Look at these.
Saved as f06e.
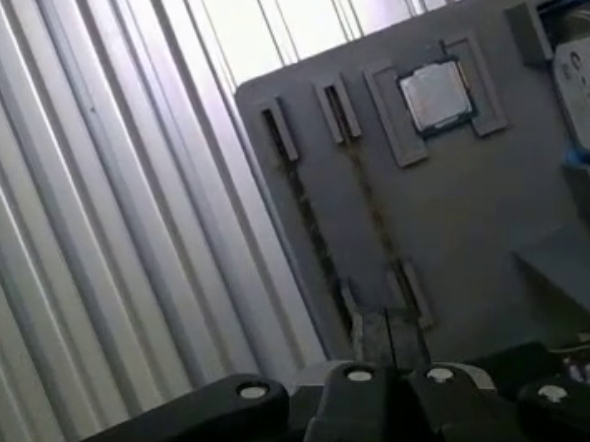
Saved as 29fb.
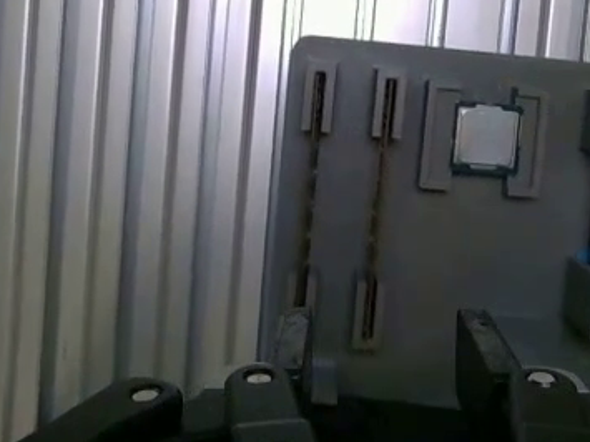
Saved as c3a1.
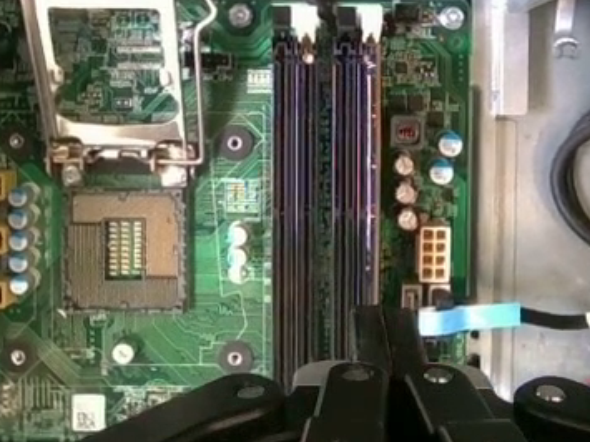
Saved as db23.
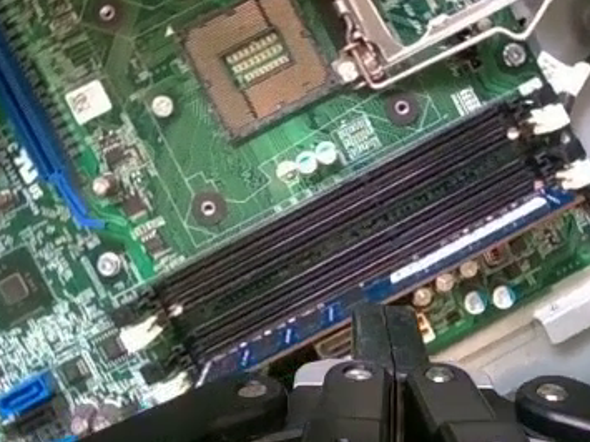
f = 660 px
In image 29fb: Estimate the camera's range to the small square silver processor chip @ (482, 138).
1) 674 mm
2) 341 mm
2

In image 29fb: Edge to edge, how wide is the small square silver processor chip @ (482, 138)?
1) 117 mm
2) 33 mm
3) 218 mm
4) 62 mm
2

